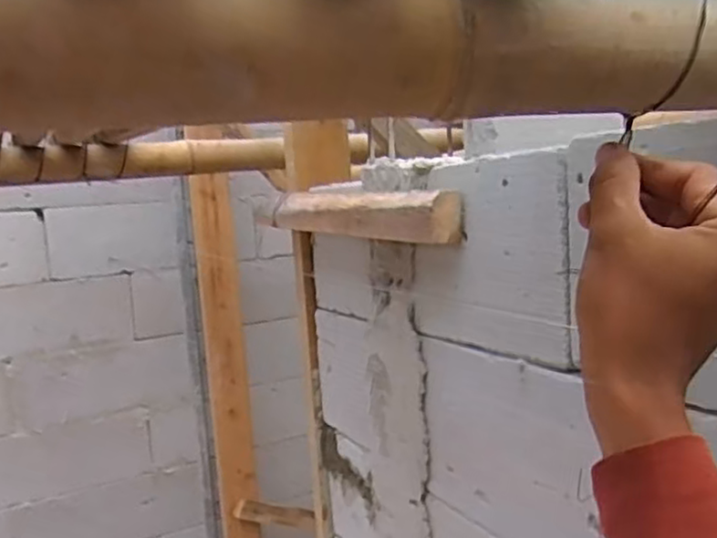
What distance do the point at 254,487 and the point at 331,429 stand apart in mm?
973

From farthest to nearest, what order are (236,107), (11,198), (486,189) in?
1. (11,198)
2. (486,189)
3. (236,107)

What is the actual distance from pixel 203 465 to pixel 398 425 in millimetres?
1365

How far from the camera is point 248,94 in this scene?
10.30 inches

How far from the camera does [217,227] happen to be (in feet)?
6.104

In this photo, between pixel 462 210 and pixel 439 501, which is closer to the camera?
pixel 462 210

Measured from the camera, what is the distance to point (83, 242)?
1.858 meters

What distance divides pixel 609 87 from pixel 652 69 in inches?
0.96

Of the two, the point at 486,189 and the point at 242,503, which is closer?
the point at 486,189

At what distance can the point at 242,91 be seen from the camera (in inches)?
10.25

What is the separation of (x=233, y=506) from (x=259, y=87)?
1863 millimetres

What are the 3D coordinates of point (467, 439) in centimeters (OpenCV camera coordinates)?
(12.2, 19.1, 75.7)

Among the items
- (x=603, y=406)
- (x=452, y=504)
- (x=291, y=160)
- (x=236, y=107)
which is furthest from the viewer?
(x=291, y=160)

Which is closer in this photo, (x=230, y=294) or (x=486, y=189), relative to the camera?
(x=486, y=189)

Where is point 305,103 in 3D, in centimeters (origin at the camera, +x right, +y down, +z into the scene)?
(-2.2, -6.8, 27.7)

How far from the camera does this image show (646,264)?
30.7 centimetres

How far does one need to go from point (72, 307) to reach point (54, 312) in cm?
4.8

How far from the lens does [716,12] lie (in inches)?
13.54

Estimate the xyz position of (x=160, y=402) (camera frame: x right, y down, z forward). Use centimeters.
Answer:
(-58.6, 39.4, 199.3)

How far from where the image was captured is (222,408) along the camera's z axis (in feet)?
6.296

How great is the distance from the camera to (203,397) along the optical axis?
2.003 metres

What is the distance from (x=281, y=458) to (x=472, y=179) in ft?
5.170

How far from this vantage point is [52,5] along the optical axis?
22.5cm
